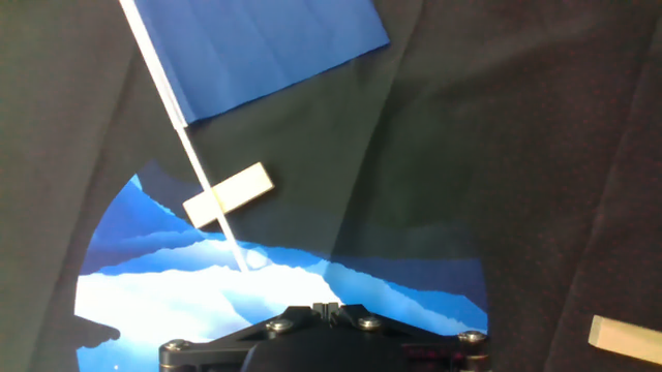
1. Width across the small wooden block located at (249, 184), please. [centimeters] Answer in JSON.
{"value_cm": 2.4}
